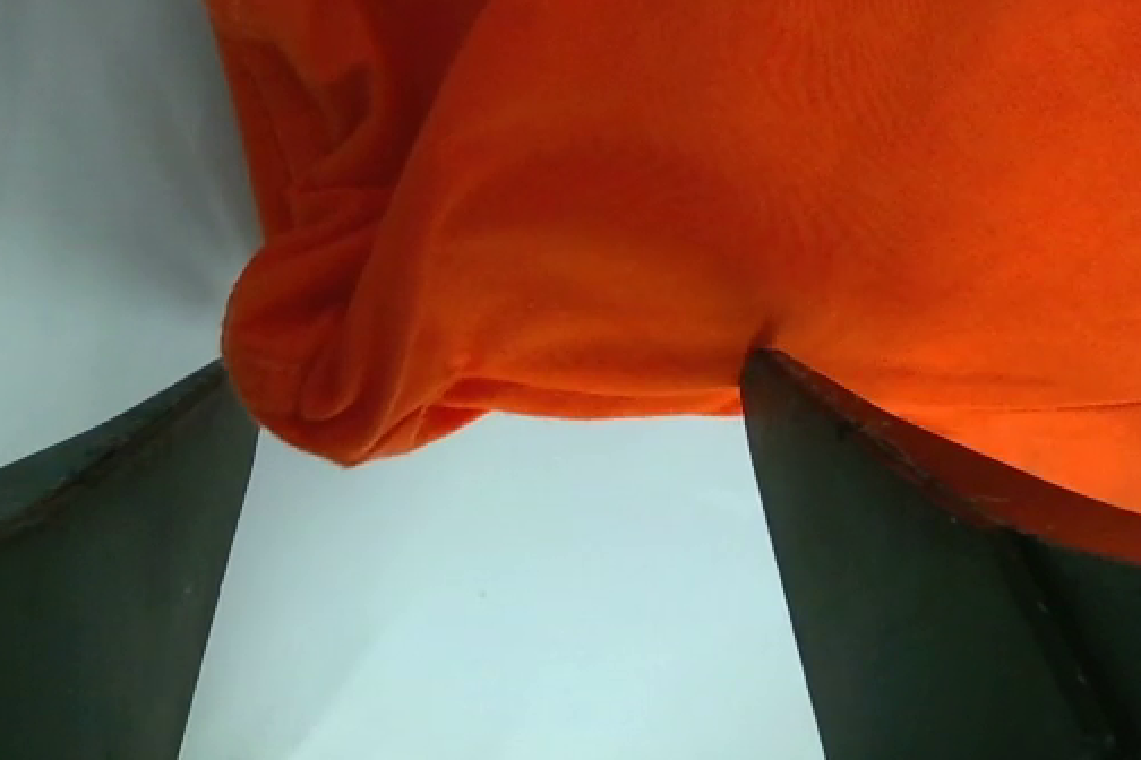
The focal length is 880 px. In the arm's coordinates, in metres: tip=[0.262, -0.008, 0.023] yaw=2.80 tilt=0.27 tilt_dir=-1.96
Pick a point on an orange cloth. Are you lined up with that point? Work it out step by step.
Orange cloth: at (659, 48)
Spot straight below the gripper: (494, 363)
Offset right in the image ~ 0.023 m
Offset up in the image ~ 0.056 m
Image right, in the arm's axes = (cos(yaw), sin(yaw)) = (cos(2.80), sin(2.80)) = (-0.942, 0.335)
Image up, in the arm's axes = (-sin(yaw), cos(yaw)) = (-0.335, -0.942)
Move = offset right * image right + offset up * image up = 0.023 * (-0.942, 0.335) + 0.056 * (-0.335, -0.942) = (-0.040, -0.045) m
Goal = tip + move = (0.262, -0.008) + (-0.040, -0.045) = (0.222, -0.053) m
Distance to move = sqrt((-0.040)**2 + (-0.045)**2) = 0.060 m
Lined up (within 0.02 m)? 0.060 >= 0.02, so no
